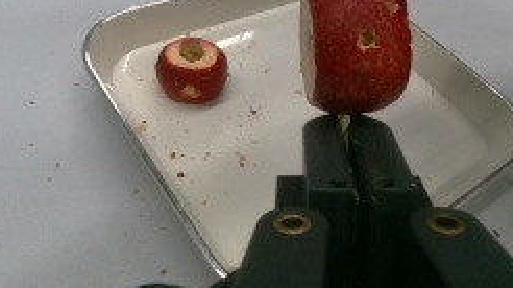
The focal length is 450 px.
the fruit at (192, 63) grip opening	0.028 m.
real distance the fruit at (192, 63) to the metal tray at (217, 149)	0.037 m.
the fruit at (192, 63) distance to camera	0.184 m.
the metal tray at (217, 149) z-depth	0.179 m.
